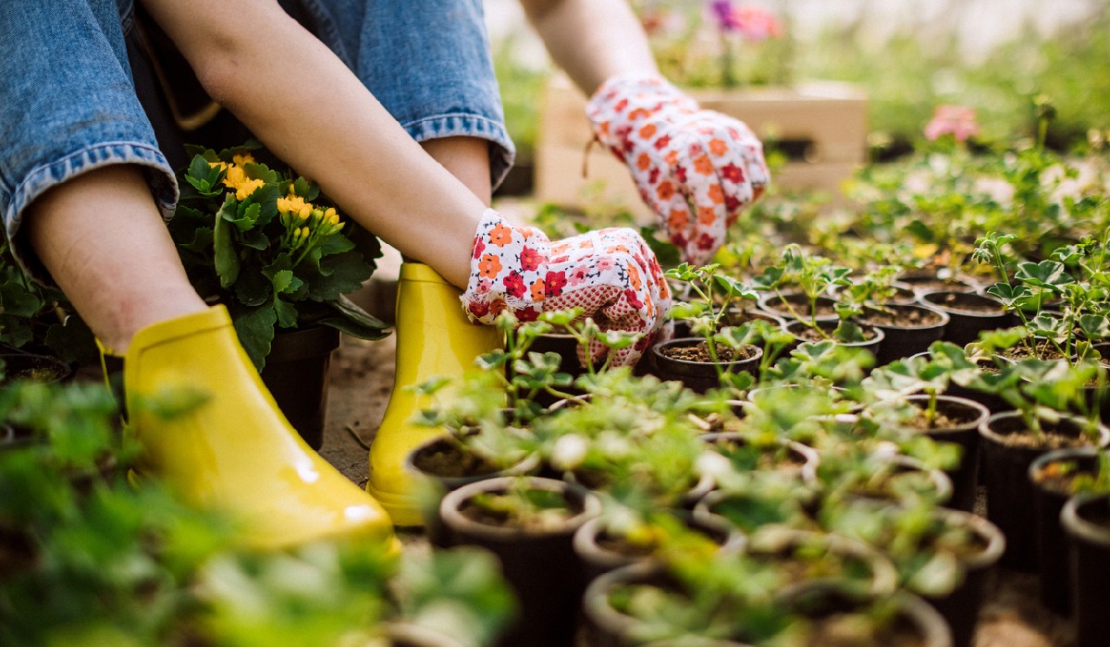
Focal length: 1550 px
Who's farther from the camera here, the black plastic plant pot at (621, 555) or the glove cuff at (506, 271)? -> the glove cuff
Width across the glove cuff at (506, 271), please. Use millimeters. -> 81 mm
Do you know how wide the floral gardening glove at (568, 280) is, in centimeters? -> 10.2 cm
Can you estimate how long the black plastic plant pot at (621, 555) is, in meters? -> 0.106 m
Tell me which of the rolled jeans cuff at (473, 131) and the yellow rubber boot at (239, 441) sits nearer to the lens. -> the yellow rubber boot
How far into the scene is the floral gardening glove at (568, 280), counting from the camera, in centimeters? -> 129.1 cm
